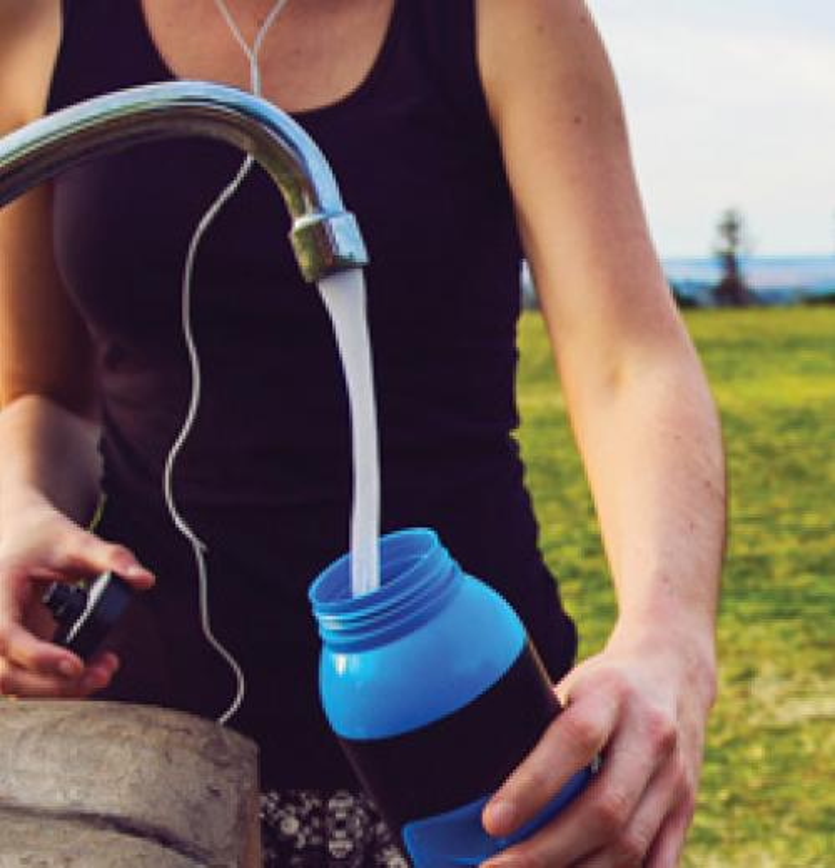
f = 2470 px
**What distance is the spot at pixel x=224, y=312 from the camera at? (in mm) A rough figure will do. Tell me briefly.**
It's 1271 mm away.

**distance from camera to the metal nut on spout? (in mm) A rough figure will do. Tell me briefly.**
I'd say 966 mm.

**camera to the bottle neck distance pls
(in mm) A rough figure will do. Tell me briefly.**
The camera is 941 mm from the bottle neck.

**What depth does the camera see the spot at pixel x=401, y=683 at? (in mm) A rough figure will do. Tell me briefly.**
Close to 938 mm.

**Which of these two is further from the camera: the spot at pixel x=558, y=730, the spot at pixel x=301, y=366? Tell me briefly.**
It would be the spot at pixel x=301, y=366.

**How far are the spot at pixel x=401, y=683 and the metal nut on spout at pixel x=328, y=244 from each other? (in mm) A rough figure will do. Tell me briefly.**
Approximately 174 mm.

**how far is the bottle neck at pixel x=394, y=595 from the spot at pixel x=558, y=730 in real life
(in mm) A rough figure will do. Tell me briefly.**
Approximately 81 mm.

